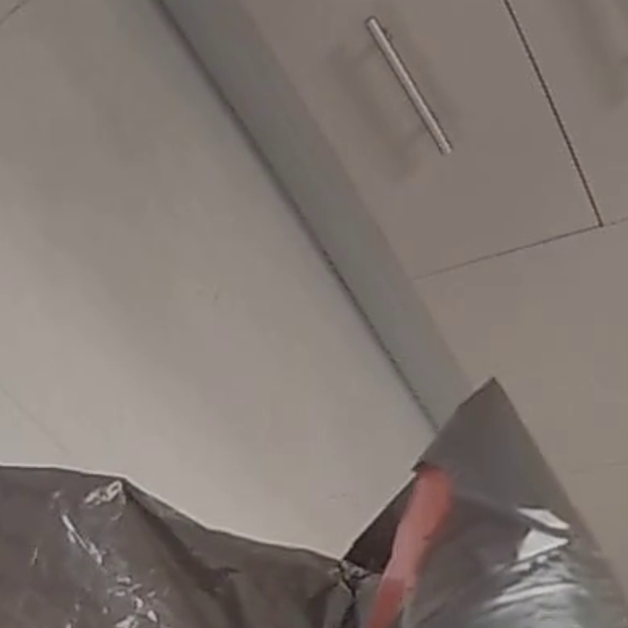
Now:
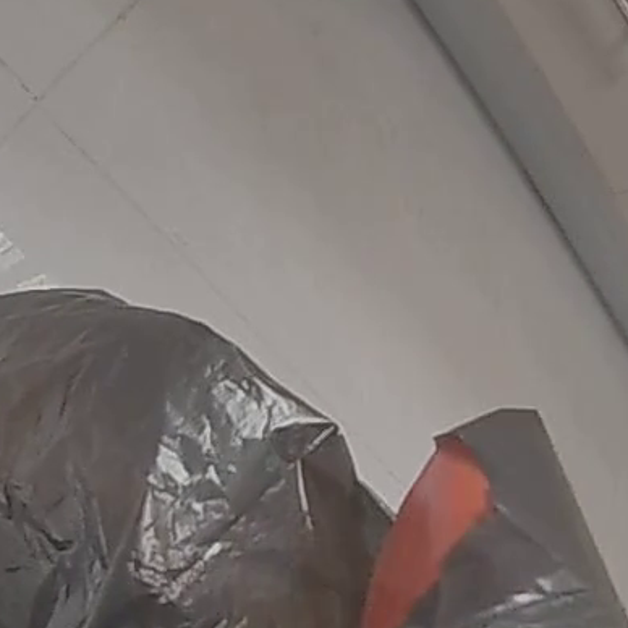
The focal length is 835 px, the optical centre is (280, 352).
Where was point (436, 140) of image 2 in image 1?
[235, 224]
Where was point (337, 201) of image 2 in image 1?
[129, 288]
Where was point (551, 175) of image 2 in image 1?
[352, 258]
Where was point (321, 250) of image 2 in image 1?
[110, 337]
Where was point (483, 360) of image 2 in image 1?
[286, 440]
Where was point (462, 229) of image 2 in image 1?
[259, 312]
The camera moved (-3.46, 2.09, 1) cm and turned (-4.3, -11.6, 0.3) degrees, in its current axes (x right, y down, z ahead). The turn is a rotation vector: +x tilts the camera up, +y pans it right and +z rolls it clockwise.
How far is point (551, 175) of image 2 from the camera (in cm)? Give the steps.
Match in image 1: (352, 258)
Lens distortion: too large to triangulate
Depth by eye ≈ 95.9 cm
